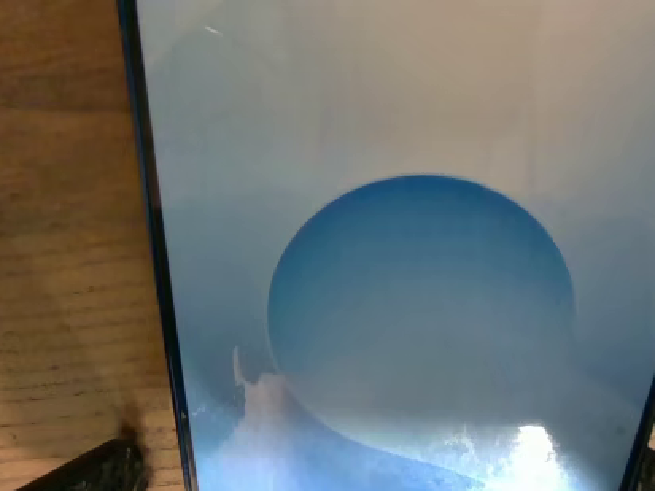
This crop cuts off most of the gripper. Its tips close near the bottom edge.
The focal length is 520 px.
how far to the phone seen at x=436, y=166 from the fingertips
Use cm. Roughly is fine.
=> About 6 cm.
